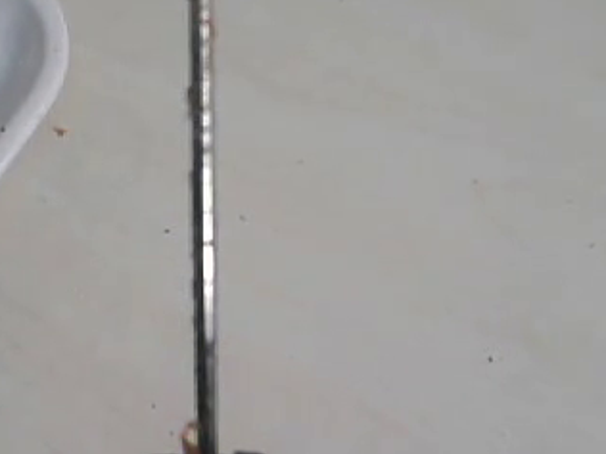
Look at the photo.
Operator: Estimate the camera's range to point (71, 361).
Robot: Its depth is about 24.7 centimeters.
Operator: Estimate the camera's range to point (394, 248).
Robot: Its depth is about 25.8 centimeters.
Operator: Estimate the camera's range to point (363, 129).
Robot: Its depth is about 26.8 centimeters.
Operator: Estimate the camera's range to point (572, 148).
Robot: Its depth is about 26.7 centimeters.
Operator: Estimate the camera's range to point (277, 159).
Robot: Its depth is about 26.5 centimeters.
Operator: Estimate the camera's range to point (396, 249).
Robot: Its depth is about 25.8 centimeters.
